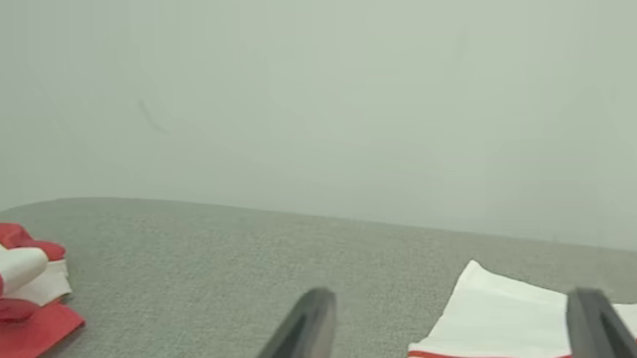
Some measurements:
What's the z-distance of the point at (290, 87) from the camera?
Answer: 62.4 centimeters
What's the spatial distance between the point at (153, 76) and the point at (586, 183)?
Answer: 46.1 centimeters
depth from camera for the point at (626, 48)
Answer: 56.0 centimeters
Tell me the distance from the viewpoint to the point at (548, 10).
Answer: 56.1 centimeters
So how far away from us is the point at (153, 76) in this picture?
Answer: 64.3 centimeters
Estimate the camera's range to the point at (586, 183).
Answer: 61.4 centimeters
